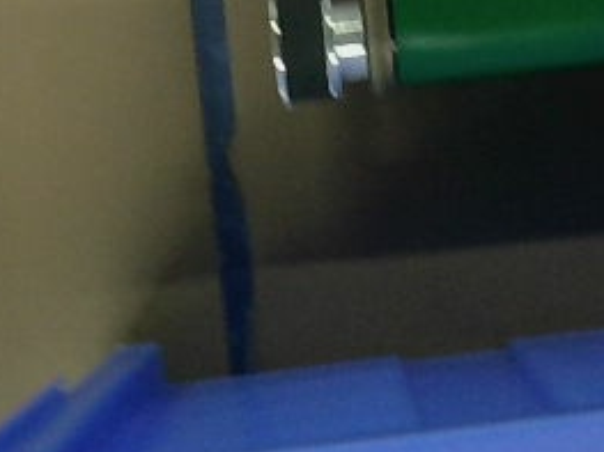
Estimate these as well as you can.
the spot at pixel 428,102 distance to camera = 0.31 metres.
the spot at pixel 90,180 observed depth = 0.32 metres.
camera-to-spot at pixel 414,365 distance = 0.31 metres.
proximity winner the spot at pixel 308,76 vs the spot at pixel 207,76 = The spot at pixel 308,76.
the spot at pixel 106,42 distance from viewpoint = 0.32 metres.
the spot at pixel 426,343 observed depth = 0.32 metres.
